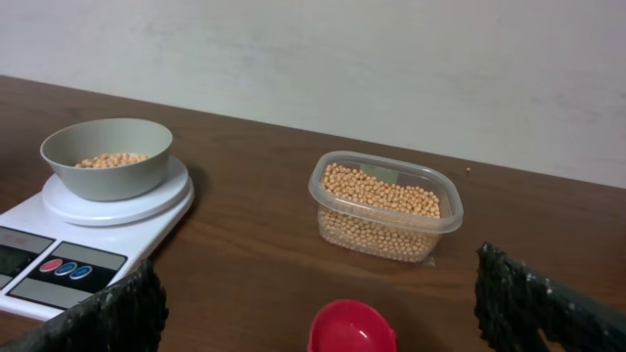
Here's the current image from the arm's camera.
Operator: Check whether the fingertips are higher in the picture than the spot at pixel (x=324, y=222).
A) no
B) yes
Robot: A) no
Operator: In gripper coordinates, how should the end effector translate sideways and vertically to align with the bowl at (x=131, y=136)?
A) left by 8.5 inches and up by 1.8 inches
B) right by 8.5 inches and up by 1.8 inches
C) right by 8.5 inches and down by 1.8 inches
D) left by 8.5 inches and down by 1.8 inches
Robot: D) left by 8.5 inches and down by 1.8 inches
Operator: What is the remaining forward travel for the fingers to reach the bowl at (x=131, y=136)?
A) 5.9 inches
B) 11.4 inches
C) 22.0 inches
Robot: B) 11.4 inches
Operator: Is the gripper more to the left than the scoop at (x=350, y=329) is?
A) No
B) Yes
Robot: B) Yes
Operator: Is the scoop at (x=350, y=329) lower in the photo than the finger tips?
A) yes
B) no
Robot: A) yes
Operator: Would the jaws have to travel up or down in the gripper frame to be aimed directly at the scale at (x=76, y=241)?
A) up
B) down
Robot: B) down
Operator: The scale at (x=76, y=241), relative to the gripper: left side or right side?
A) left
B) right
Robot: A) left
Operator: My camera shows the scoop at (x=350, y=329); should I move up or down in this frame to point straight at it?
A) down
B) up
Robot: A) down
